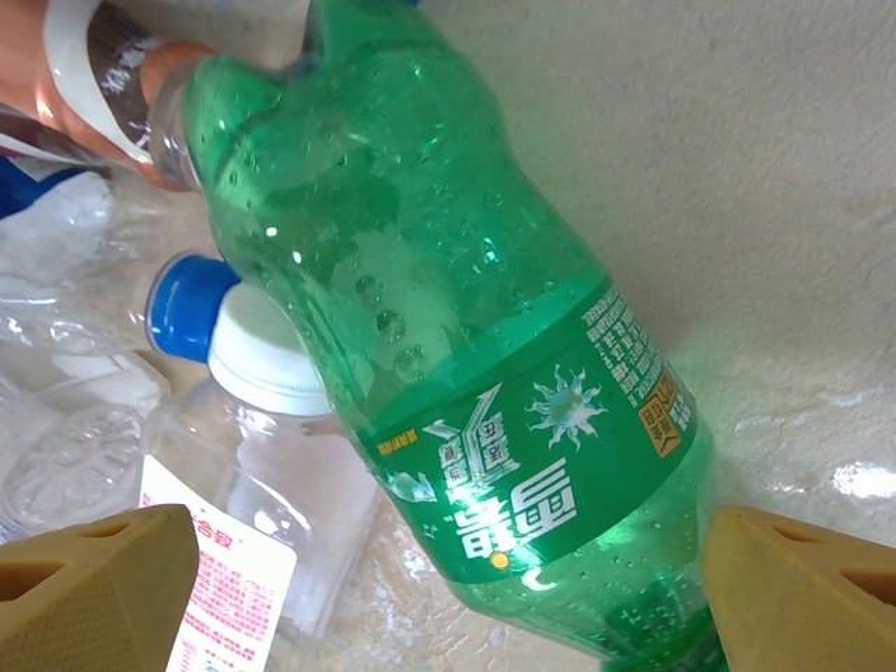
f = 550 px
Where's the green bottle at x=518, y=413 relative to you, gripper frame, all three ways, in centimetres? Go 1.1 centimetres to the right, 2.3 centimetres up and 0.2 centimetres forward.
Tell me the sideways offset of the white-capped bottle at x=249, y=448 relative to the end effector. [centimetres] Looks like 4.9 centimetres to the left.
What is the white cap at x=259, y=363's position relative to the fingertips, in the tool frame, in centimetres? To get to the white cap at x=259, y=363: 4.3 centimetres to the left, 1.0 centimetres up and 3.9 centimetres forward.
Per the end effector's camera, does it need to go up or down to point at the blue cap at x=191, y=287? Head up to aim at the blue cap at x=191, y=287.
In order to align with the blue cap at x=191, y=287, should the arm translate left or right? Easy: left.
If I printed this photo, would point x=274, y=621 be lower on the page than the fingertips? Yes.
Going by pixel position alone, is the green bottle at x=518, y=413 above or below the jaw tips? In the photo, the green bottle at x=518, y=413 is above the jaw tips.
